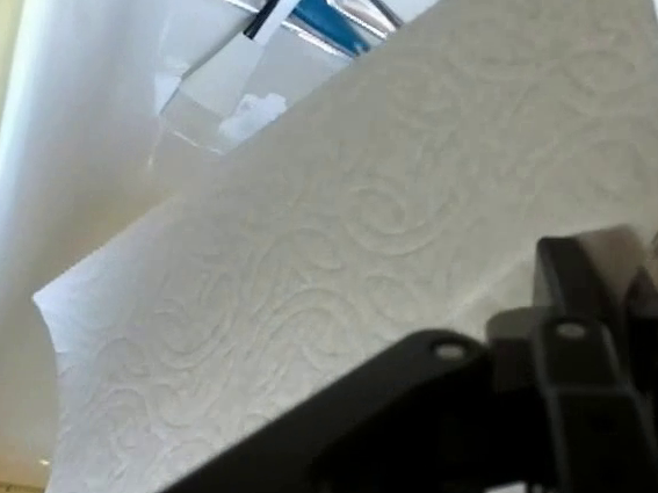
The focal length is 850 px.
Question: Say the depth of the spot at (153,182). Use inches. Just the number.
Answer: 24.0

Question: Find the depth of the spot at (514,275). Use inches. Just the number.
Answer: 7.0

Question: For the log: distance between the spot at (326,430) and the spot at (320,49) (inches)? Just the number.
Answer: 18.7

